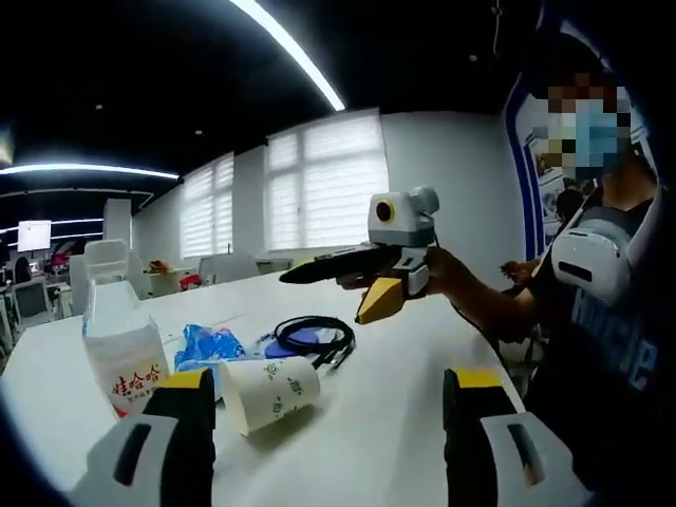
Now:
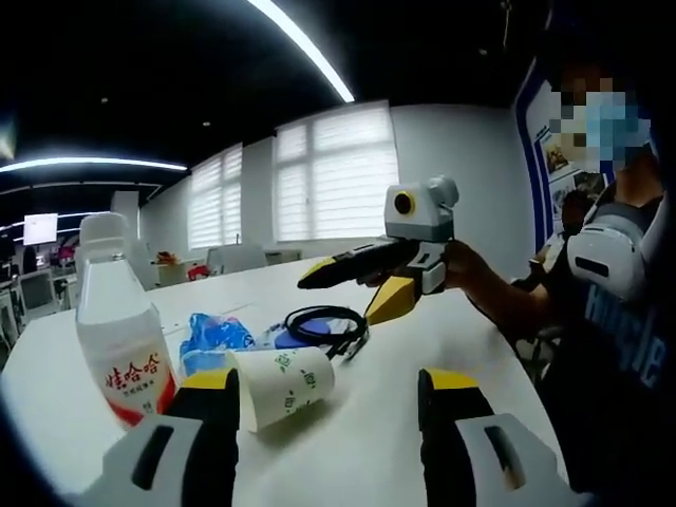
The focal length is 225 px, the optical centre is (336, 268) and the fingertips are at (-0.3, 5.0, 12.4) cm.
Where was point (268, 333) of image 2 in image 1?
[259, 343]
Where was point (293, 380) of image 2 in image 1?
[280, 388]
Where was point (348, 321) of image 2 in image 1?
[335, 331]
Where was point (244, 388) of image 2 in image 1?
[234, 394]
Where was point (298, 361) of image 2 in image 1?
[285, 370]
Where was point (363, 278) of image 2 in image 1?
[342, 278]
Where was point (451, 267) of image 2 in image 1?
[432, 272]
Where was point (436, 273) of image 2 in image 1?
[420, 275]
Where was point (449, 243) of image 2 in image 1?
[429, 249]
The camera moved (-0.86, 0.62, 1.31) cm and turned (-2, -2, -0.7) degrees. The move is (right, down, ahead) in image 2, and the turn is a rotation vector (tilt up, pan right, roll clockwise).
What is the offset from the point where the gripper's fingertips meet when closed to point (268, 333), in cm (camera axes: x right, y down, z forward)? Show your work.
Same point in image 1: (259, 343)
Lens distortion: small
Without the rotation = (259, 343) rotated by (2, 2, 0.7) degrees = (268, 333)
Shift in x = 268 - 268 = 0 px, too small to triangulate
Depth ≈ 34.0 cm
Right of the camera ≈ -10.9 cm
Down from the camera ≈ 10.4 cm
From the fingertips = (right, down, depth) - fingertips = (-10.9, 10.4, 34.0) - (-0.3, 5.0, 12.4) = (-10.6, 5.4, 21.6) cm
Between the fingers? no
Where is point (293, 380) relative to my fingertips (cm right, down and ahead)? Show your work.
Same point in image 1: (280, 388)
Lens distortion: too large to triangulate
Depth ≈ 15.4 cm
Right of the camera ≈ -3.3 cm
Down from the camera ≈ 8.6 cm
From the fingertips = (right, down, depth) - fingertips = (-3.3, 8.6, 15.4) - (-0.3, 5.0, 12.4) = (-3.0, 3.6, 3.0) cm
Between the fingers? no
